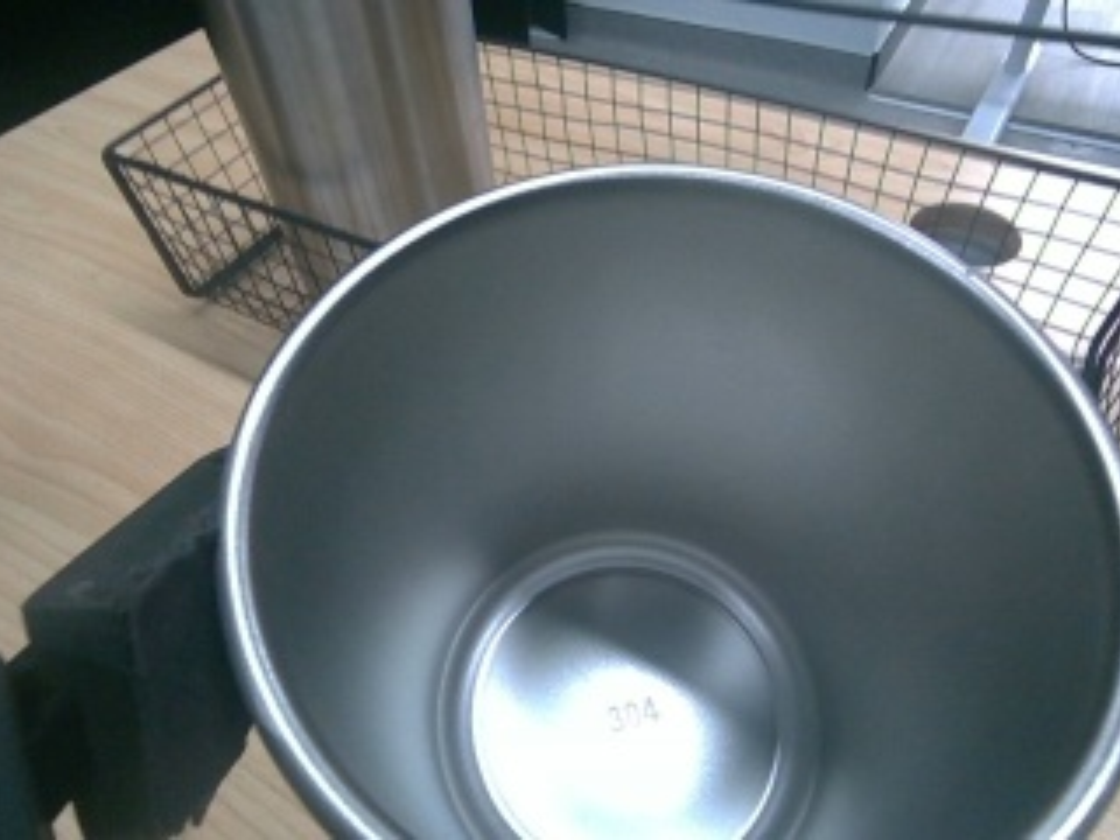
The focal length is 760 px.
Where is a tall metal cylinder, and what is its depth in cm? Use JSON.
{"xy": [348, 71], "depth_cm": 23.5}
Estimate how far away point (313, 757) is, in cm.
5.6
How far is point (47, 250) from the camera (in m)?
0.391
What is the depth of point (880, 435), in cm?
9.1
